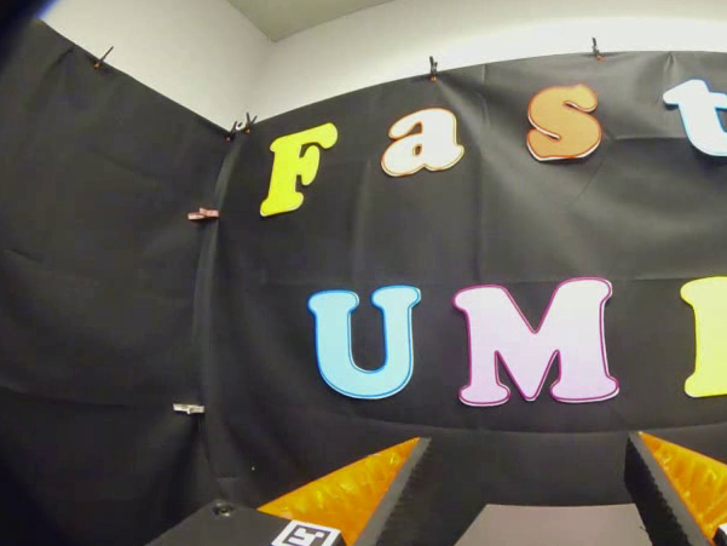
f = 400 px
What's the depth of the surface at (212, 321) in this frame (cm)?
126.3 cm.
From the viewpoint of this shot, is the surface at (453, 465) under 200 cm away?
Yes.
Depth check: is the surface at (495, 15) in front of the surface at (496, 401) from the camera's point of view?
No.
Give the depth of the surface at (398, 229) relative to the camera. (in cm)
99.6 cm.
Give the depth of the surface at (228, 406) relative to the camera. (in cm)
115.1 cm.
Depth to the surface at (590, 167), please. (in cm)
77.4 cm.
